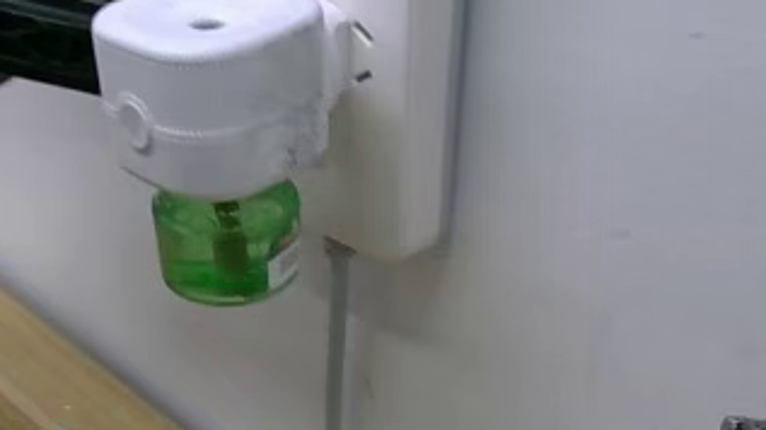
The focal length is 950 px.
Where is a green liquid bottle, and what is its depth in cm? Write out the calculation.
Location: (228, 252)
Endpoints: (161, 252), (298, 241)
Size in pixels = √((298 − 161)² + (252 − 241)²) = 137 px
Actual size ≈ 3.9 cm
Distance from the camera = focal length × actual size ÷ size in pixels = 950 × 3.9 ÷ 137 = 27.0 cm
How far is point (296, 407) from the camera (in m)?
0.42
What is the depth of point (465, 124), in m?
0.28
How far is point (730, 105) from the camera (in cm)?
22.3
